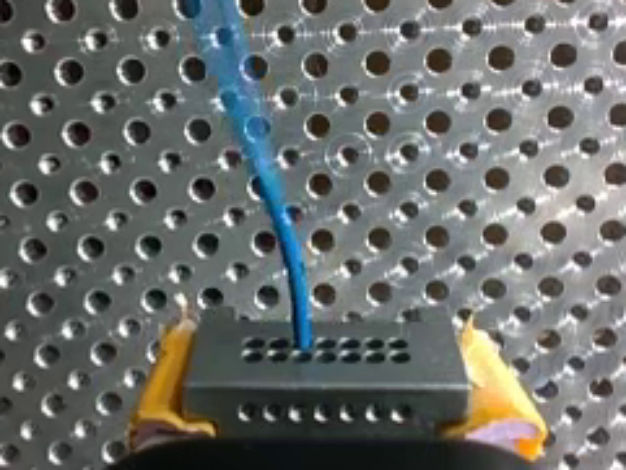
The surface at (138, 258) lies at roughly 273 mm from the camera.
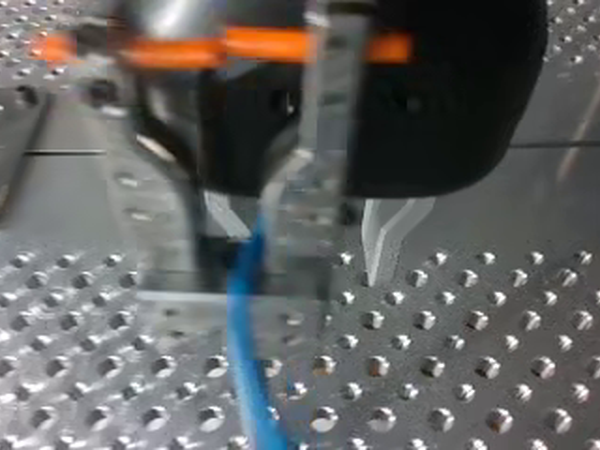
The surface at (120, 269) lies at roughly 242 mm from the camera.
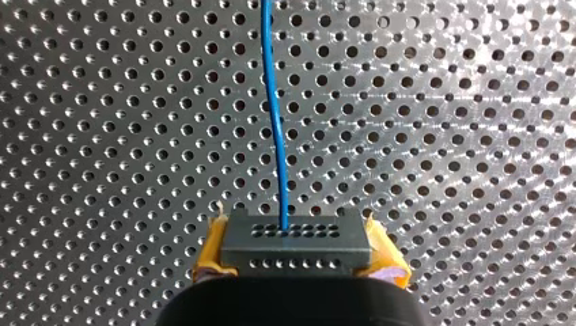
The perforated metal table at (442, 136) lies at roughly 299 mm from the camera.
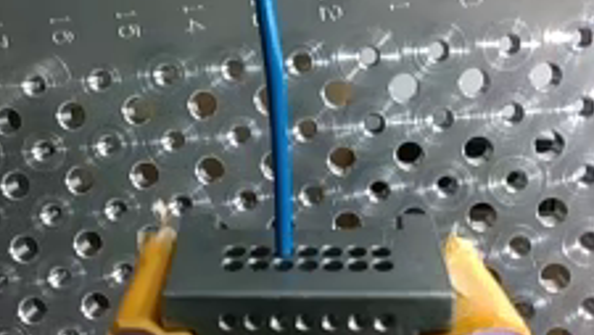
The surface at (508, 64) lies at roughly 228 mm from the camera.
